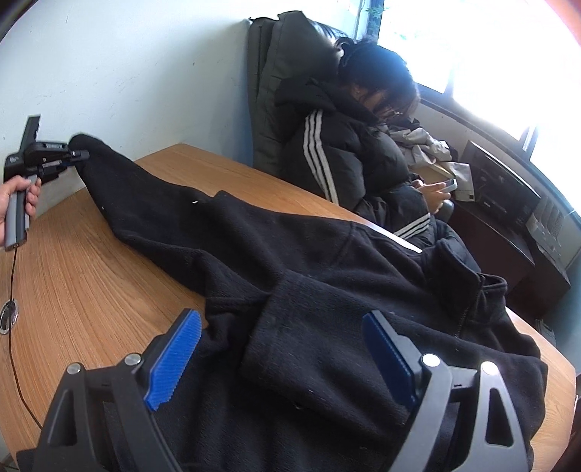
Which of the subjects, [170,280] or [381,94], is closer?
[170,280]

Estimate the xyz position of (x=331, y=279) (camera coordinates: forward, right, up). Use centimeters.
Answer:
(26.9, 4.9, -5.1)

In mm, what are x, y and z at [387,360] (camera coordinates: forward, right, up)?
(76, 38, -48)

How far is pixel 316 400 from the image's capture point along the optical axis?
146 millimetres

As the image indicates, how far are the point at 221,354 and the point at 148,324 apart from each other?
0.283 feet

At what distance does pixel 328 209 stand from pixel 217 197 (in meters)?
0.17

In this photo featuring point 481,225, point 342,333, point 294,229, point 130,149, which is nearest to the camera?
point 342,333

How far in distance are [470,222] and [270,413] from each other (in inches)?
47.02

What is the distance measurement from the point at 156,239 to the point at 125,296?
0.289 feet

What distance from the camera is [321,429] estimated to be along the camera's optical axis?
134 millimetres

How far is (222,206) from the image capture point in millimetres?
306

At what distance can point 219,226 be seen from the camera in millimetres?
293

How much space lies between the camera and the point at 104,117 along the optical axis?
14.07 inches

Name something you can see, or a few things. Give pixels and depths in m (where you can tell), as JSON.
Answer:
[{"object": "black striped jacket", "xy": [349, 152], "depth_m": 0.457}, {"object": "black fleece jacket", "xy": [308, 277]}, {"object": "cable grommet", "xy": [8, 315]}, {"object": "dark chair", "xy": [267, 77], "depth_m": 0.514}, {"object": "wooden table", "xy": [81, 285], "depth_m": 0.203}]

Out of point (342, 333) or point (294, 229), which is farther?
point (294, 229)

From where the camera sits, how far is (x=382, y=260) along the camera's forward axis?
0.29 meters

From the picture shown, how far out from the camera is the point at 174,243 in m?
0.27

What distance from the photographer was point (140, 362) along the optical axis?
6.1 cm
